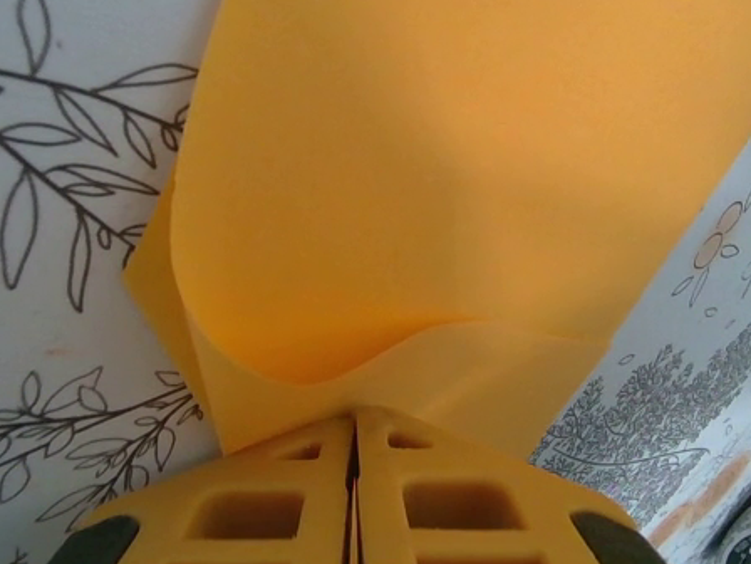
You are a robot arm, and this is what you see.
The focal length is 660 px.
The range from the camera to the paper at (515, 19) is 7.3 centimetres.
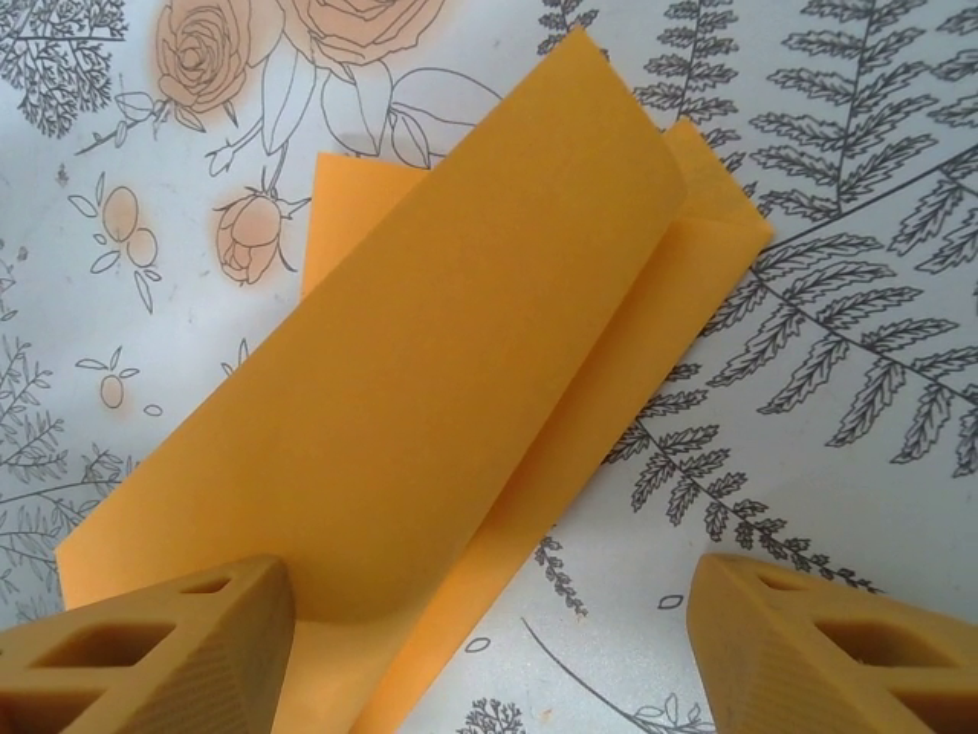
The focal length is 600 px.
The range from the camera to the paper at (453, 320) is 8.5 centimetres.
